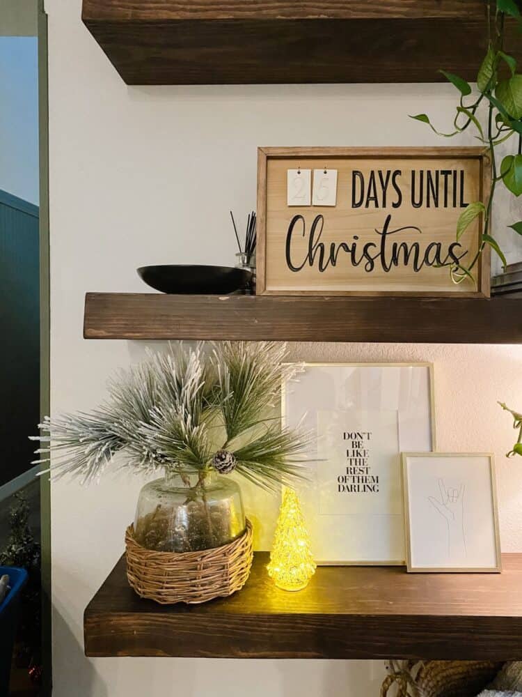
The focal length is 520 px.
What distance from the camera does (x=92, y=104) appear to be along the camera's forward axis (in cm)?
95

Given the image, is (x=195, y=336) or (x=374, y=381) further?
(x=374, y=381)

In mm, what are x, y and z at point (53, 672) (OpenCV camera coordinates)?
(-388, 607, 980)

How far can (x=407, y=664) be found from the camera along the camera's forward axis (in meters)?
0.89

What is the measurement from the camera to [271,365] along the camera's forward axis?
833 mm

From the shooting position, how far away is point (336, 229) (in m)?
0.81

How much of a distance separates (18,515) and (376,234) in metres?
0.86

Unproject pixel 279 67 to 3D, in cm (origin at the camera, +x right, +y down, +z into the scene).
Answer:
(3, -47, 88)

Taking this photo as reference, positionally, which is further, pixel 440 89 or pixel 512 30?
pixel 440 89

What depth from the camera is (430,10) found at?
0.74m

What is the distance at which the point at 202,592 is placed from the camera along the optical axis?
0.75 m

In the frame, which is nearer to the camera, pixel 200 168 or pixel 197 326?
pixel 197 326

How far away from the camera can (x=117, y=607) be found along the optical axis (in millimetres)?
744

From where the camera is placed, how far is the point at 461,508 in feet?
2.89

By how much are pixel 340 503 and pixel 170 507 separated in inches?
12.0

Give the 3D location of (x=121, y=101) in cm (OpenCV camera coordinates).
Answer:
(-25, -45, 95)

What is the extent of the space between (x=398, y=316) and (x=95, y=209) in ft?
1.90

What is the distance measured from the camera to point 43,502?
0.97 m

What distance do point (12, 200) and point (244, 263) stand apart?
0.53 metres

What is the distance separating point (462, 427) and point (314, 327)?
0.42 m

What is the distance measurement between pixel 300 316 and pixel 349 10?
0.44m
